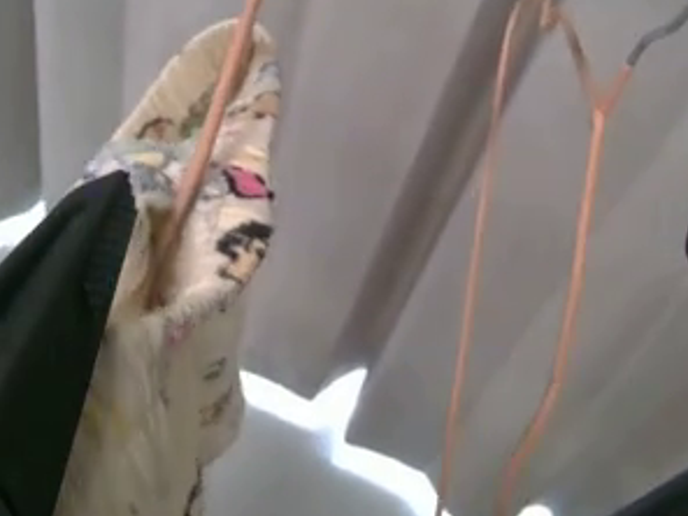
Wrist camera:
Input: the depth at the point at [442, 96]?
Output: 807 millimeters, roughly.
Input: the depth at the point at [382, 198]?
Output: 938 millimeters, roughly.
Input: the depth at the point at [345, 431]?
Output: 1194 millimeters, roughly.
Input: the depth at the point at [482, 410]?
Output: 1074 millimeters, roughly.
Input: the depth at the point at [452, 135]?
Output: 831 millimeters, roughly.
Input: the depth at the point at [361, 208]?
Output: 964 millimeters, roughly.
